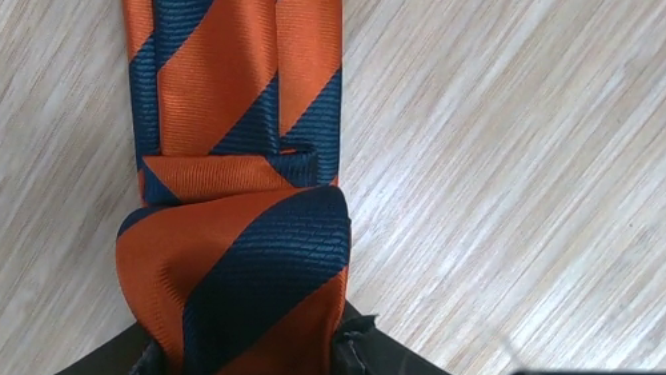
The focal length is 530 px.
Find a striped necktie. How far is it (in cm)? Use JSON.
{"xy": [233, 248], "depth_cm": 10.4}
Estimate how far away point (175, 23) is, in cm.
12.6
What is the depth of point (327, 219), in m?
0.11
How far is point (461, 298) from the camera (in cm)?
16.0
